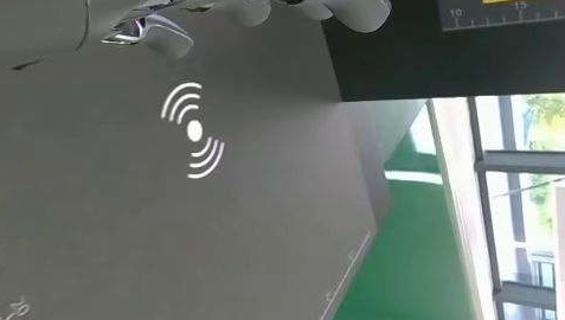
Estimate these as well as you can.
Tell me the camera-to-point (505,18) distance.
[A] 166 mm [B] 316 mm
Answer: B
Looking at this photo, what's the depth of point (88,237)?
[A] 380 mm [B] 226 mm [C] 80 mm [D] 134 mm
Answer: B
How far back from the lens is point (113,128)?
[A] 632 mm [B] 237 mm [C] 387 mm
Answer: B
